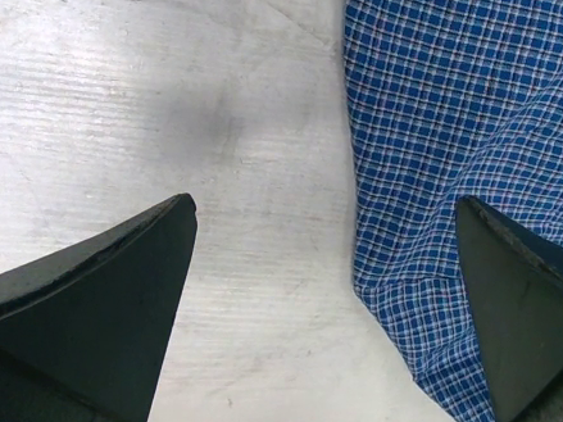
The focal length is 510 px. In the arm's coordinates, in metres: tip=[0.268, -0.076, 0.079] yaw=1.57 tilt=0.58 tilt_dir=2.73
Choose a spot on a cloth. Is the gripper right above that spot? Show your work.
Cloth: pixel (549, 45)
Spot straight below the gripper: (293, 135)
Error right in the image ≈ 0.108 m
Error up in the image ≈ 0.035 m
Image right, in the arm's axes = (cos(yaw), sin(yaw)) = (cos(1.57), sin(1.57)) = (0.001, 1.000)
Image up, in the arm's axes = (-sin(yaw), cos(yaw)) = (-1.000, 0.001)
Move = error right × image right + error up × image up = 0.108 × (0.001, 1.000) + 0.035 × (-1.000, 0.001) = (-0.035, 0.108) m
Goal = tip + move = (0.268, -0.076) + (-0.035, 0.108) = (0.233, 0.032) m
Distance to move = √((-0.035)² + 0.108²) = 0.114 m
Lined up (within 0.02 m)? 0.114 ≥ 0.02, so no
